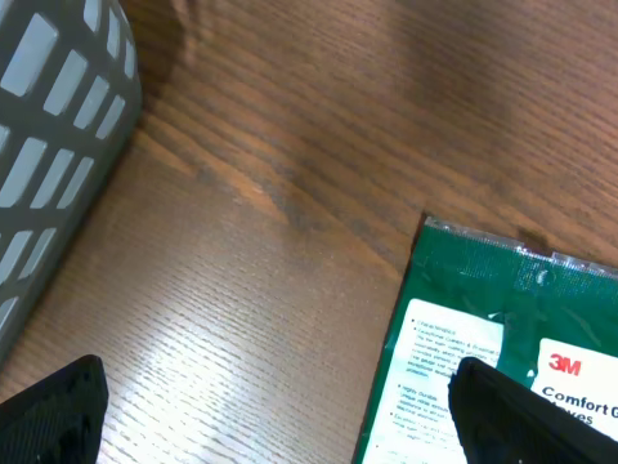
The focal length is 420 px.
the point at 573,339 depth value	8.8 in
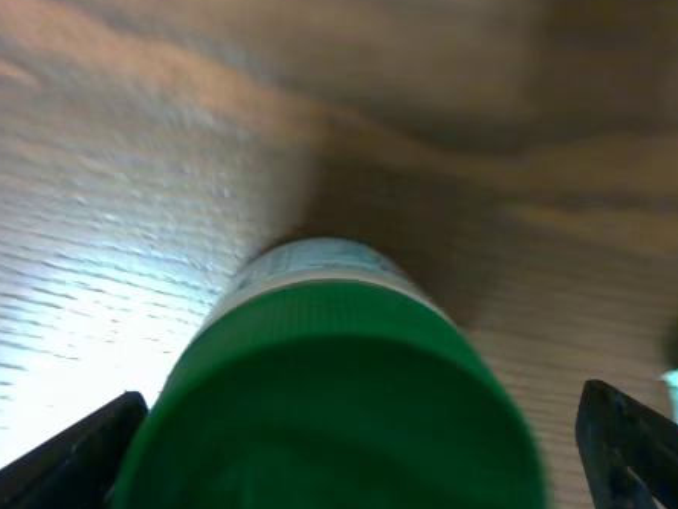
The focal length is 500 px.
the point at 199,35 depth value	5.5 in
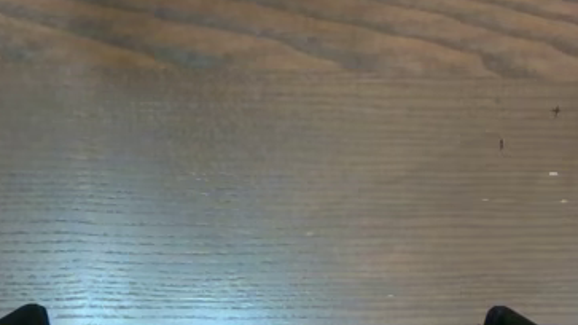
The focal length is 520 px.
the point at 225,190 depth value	10.1 in
